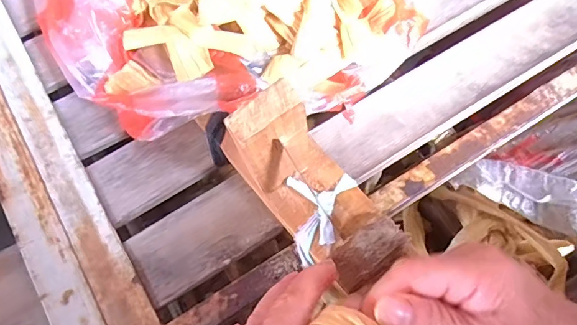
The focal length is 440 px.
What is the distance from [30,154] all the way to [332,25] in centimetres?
27.8

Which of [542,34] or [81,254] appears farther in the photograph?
[542,34]

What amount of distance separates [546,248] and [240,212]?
28.9cm

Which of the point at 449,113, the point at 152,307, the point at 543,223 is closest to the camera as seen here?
the point at 152,307

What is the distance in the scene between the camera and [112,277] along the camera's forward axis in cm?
33.0

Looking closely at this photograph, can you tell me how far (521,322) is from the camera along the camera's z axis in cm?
20.4

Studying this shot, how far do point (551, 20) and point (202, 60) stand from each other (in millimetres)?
322

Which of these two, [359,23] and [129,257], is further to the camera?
[359,23]

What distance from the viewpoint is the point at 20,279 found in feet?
1.11

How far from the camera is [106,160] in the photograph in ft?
1.20

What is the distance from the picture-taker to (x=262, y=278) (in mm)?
329

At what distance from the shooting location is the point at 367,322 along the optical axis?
0.707ft

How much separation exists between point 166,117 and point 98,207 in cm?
9.0

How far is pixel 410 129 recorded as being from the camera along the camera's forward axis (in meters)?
0.37

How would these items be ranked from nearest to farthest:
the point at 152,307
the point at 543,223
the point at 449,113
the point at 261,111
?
the point at 261,111
the point at 152,307
the point at 449,113
the point at 543,223

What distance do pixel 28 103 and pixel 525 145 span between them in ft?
1.94

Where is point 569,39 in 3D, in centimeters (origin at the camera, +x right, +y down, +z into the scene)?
(25.2, -11.0, 39.9)

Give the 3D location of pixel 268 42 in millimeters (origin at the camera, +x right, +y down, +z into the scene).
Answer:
(-17, -104, 387)

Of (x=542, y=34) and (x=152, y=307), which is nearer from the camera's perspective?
(x=152, y=307)

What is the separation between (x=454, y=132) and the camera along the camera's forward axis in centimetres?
38.0

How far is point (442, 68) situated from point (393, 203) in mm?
139

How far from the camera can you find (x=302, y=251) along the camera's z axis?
31.9 centimetres

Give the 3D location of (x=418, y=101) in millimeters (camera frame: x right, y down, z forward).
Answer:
(112, -53, 383)
